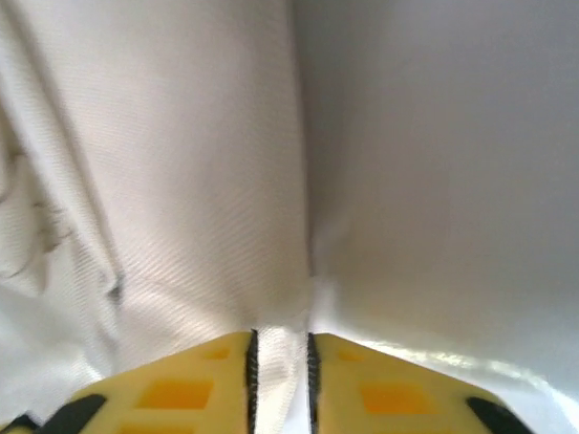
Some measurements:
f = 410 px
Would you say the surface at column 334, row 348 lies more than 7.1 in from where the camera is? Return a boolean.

False

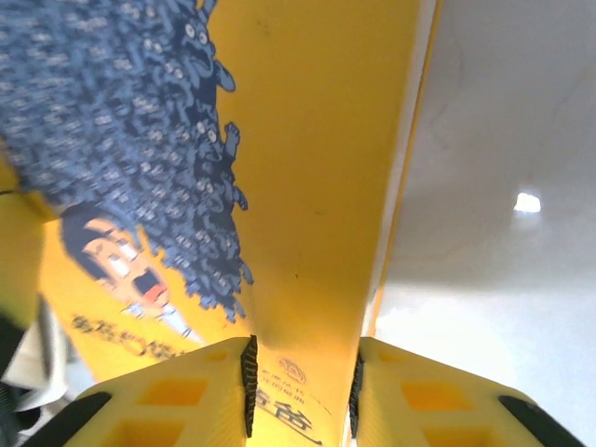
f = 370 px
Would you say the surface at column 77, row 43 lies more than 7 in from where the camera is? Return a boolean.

False

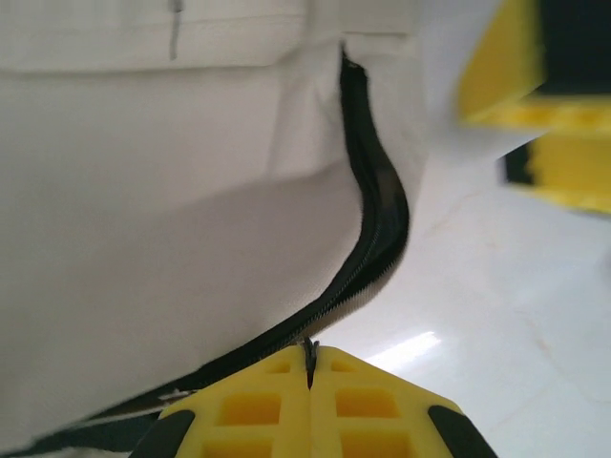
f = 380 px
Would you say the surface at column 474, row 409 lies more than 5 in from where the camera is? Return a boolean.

True

